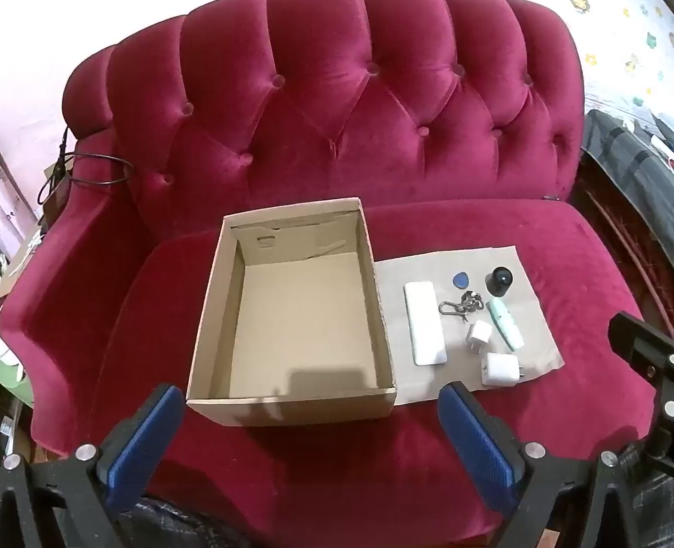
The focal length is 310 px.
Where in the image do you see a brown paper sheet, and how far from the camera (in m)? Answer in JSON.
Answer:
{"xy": [534, 346], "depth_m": 0.390}

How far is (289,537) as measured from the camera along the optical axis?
25.8 centimetres

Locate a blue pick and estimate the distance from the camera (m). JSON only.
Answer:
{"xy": [461, 280], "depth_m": 0.476}

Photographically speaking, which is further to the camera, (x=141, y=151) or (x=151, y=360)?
(x=141, y=151)

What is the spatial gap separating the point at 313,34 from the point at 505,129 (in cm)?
43.1

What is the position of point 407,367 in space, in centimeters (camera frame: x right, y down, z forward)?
(9.7, 12.5, 39.8)

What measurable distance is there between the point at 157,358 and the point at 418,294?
16.99 inches

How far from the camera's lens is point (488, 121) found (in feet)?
1.74

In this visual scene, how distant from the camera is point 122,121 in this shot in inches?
18.90

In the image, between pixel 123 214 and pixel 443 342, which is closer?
pixel 443 342

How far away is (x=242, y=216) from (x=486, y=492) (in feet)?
1.51

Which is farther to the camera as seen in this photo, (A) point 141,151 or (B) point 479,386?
(A) point 141,151

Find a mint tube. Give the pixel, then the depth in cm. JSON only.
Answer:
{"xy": [505, 324], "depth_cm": 41.1}

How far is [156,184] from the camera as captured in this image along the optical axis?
22.56 inches

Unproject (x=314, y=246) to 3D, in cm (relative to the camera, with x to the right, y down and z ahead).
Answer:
(-3.7, -4.6, 51.5)

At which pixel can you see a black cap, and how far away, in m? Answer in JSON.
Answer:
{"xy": [500, 281], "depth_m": 0.434}

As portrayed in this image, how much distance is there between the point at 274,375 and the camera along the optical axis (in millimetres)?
402

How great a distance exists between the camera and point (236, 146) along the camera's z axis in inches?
21.62

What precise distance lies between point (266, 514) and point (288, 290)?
1.111 feet

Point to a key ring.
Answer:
[461,304]

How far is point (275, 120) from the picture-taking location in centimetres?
52.5

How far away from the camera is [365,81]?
49.8 centimetres

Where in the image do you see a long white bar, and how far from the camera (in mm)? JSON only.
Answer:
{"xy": [424, 330], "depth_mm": 426}
